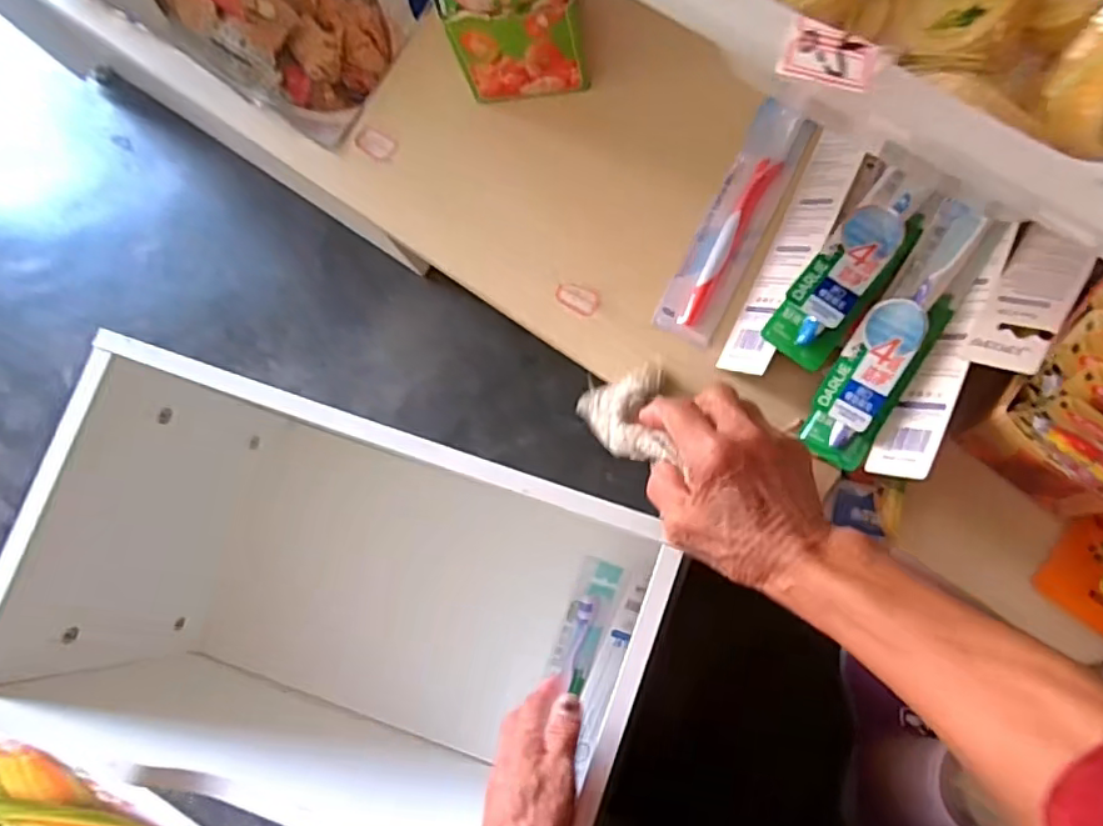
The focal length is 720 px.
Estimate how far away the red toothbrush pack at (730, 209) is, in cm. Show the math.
Endpoints: (791, 108), (678, 334)
Real span ≈ 16.5 cm
Span in the image = √((791 − 678)² + (334 − 108)²) = 253 px
Depth = focal length × real span ÷ span in the image = 720 × 16.5 ÷ 253 = 47.0 cm
